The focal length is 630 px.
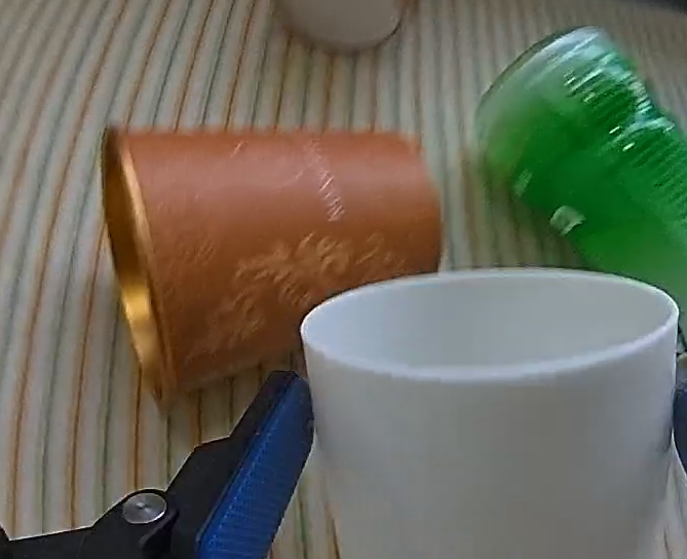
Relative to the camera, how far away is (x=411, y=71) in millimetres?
264

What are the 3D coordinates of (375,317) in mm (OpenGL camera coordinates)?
(7, -8, -140)

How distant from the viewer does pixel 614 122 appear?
19.2 centimetres

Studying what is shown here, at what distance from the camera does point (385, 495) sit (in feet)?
0.33

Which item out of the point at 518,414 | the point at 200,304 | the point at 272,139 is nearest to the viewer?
the point at 518,414

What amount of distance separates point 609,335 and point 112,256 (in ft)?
0.48

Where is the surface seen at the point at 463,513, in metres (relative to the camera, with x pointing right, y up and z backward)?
(0.017, -0.037, -0.093)

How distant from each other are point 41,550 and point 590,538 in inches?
3.41

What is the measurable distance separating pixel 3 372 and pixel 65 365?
2.1 centimetres

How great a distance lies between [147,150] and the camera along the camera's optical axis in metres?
0.14

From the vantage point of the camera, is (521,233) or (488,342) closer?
(488,342)

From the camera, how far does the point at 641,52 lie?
0.31 meters

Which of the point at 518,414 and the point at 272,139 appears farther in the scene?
the point at 272,139

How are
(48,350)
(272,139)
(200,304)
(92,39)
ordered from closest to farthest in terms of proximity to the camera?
(200,304), (272,139), (48,350), (92,39)

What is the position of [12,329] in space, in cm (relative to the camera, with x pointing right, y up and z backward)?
(-10.7, -1.8, -18.2)

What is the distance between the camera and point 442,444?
0.300ft

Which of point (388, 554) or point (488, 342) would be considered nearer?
point (388, 554)

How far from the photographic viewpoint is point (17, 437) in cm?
16.8

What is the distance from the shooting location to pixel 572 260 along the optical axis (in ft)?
0.78

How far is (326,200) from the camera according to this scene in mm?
157

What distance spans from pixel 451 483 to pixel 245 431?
33mm

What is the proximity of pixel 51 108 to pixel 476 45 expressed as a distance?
0.640 ft

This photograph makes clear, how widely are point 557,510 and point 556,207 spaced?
14.2cm
